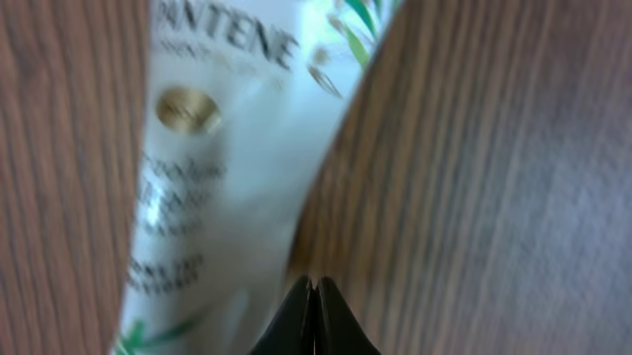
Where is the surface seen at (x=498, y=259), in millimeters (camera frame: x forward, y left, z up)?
(106, -62, -28)

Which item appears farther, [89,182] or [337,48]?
[89,182]

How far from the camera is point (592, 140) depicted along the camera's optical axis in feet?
0.307

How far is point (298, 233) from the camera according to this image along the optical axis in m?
0.113

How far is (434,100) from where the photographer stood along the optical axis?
0.096 meters

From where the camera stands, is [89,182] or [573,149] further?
[89,182]

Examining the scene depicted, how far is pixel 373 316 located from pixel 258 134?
78 mm

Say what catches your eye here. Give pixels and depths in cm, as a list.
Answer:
- brown wooden table (494,148): 9.8 cm

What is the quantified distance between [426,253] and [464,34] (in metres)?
0.070

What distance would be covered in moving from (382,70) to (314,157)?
34 millimetres

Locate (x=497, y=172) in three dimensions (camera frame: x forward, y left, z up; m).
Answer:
(0.099, -0.057, 0.001)

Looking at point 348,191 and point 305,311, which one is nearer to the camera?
point 305,311

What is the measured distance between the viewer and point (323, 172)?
0.106 m

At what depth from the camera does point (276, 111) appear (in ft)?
0.302

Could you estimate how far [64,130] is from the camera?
11.6 centimetres

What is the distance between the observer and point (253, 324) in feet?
0.364

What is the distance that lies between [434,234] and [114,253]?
122 millimetres

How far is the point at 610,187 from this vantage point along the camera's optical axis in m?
0.096
